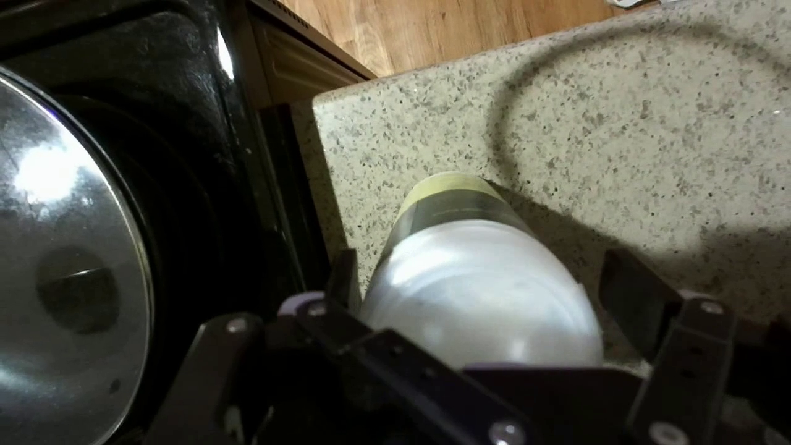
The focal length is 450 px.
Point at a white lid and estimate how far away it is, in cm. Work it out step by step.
Position in the image: (473, 289)
Edge pixels: (366, 294), (584, 292)
Size in pixels = √((584 − 366)² + (294 − 292)²) = 218 px
Actual size ≈ 7.0 cm
Distance from the camera = focal length × actual size / size in pixels = 450 × 7.0 / 218 = 14.4 cm
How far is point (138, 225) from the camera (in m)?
0.247
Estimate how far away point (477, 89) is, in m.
0.335
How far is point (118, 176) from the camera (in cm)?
24.5
